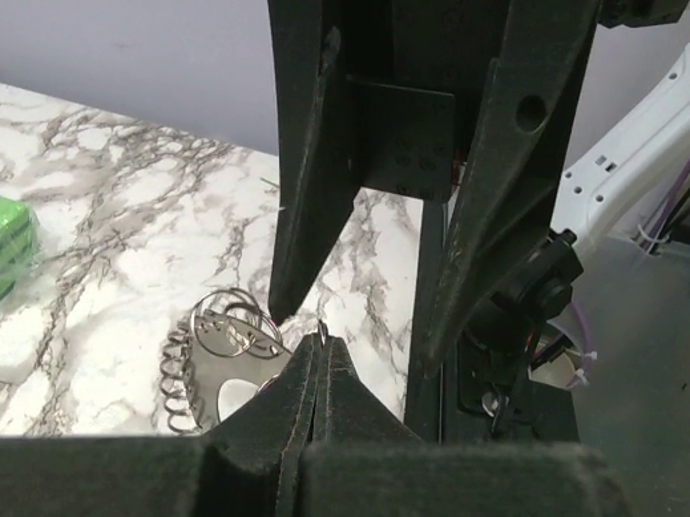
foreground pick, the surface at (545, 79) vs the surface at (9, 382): surface at (545, 79)
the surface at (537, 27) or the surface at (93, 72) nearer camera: surface at (537, 27)
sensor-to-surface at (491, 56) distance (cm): 16.3
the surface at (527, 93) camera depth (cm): 13.9
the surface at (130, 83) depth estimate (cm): 75.0
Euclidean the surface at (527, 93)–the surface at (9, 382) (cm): 42.6
